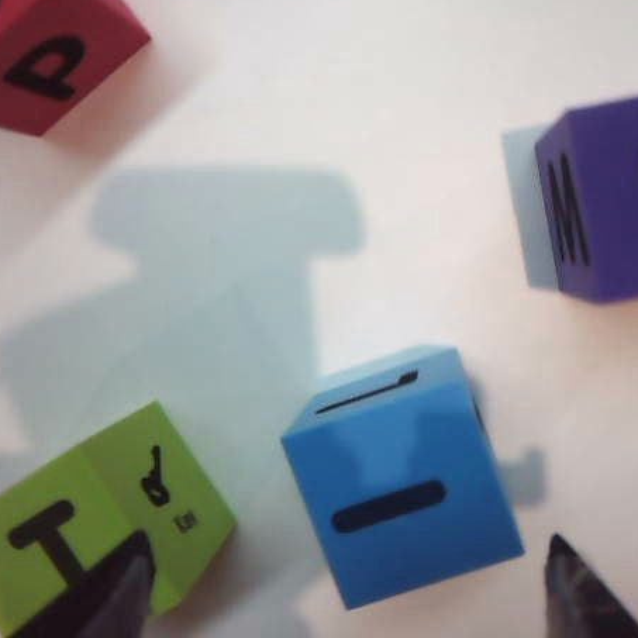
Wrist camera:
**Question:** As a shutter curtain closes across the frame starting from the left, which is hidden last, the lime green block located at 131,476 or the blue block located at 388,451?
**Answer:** the blue block

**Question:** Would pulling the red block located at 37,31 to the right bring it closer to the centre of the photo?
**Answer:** yes

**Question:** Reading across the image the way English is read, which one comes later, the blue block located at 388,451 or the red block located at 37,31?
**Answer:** the blue block

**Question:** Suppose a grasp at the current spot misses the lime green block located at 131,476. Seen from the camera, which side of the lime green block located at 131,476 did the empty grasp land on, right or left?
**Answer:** right

